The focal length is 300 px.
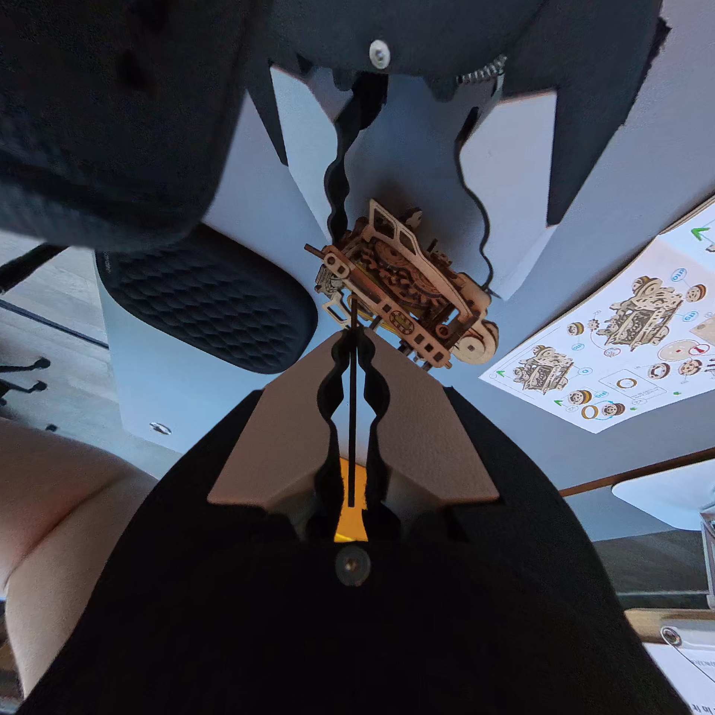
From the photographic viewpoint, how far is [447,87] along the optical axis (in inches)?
3.05

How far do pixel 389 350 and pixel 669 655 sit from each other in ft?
1.31

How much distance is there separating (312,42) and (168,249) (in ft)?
0.63

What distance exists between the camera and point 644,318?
204 mm

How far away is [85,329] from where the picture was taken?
1579 mm

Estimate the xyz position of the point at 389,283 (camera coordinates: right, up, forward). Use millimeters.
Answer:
(16, 37, 151)

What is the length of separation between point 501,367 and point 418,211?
16.4 centimetres

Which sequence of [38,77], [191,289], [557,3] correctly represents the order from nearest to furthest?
[38,77]
[557,3]
[191,289]

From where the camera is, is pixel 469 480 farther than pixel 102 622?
Yes

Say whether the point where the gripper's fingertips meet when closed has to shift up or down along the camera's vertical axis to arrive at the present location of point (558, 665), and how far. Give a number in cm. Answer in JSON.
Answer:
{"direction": "down", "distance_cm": 5.4}

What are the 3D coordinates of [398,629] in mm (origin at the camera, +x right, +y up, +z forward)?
(6, -39, 43)

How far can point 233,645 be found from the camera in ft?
0.14

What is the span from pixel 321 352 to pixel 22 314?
7.527 feet

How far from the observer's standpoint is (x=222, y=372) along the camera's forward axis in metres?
0.35

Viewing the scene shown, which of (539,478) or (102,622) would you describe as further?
(539,478)

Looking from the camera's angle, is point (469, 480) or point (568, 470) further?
point (568, 470)

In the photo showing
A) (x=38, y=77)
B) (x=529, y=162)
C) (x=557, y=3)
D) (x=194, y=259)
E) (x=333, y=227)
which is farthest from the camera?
(x=194, y=259)

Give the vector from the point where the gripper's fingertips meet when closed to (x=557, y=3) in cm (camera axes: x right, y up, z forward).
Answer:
(4.0, 5.5, -9.6)

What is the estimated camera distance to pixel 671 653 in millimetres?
261

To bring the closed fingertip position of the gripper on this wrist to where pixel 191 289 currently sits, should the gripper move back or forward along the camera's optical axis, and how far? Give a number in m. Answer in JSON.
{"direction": "forward", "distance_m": 0.094}

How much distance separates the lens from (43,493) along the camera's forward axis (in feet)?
0.67

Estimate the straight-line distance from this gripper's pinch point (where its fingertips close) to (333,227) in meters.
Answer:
0.06

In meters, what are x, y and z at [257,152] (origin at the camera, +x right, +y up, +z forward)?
(-0.061, 0.125, 0.183)

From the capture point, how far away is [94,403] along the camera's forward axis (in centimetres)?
218.1

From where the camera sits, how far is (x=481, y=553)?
52 millimetres

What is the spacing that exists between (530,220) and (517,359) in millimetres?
182

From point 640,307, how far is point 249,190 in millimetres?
272
